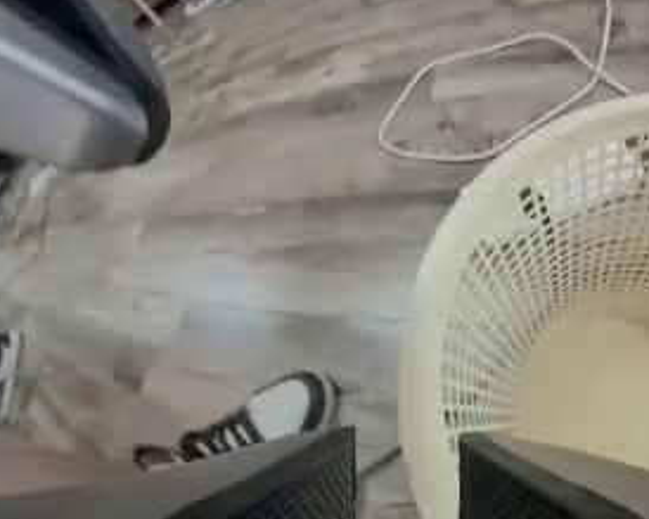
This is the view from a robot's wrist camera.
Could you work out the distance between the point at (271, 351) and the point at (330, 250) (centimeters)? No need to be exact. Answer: 18
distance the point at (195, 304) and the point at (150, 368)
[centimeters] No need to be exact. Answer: 16
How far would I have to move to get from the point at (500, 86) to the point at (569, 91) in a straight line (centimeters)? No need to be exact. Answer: 12
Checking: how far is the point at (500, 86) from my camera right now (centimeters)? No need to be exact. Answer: 50
